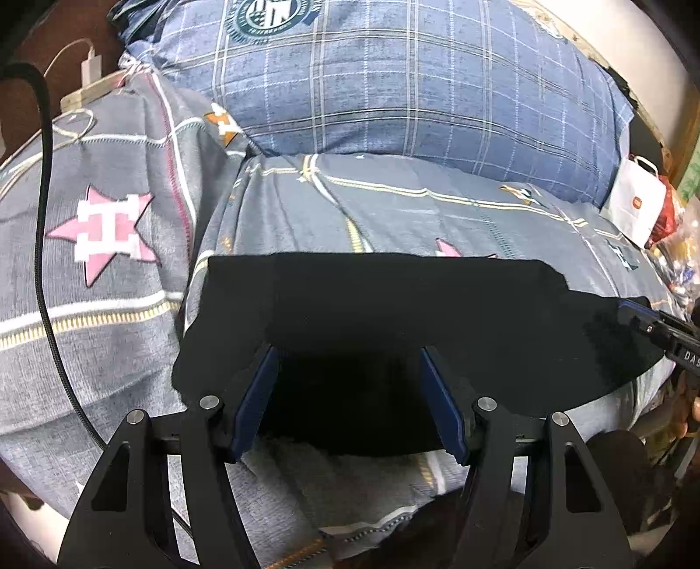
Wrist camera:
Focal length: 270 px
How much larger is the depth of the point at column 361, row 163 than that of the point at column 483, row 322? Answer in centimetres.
About 20.5 cm
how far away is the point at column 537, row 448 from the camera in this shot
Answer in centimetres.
About 5.8 cm
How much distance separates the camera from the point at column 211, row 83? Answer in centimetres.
About 29.3 cm
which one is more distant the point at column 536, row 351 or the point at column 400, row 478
The point at column 536, row 351
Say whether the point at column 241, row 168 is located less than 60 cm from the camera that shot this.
Yes
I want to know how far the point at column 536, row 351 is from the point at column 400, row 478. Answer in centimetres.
About 13.0 cm
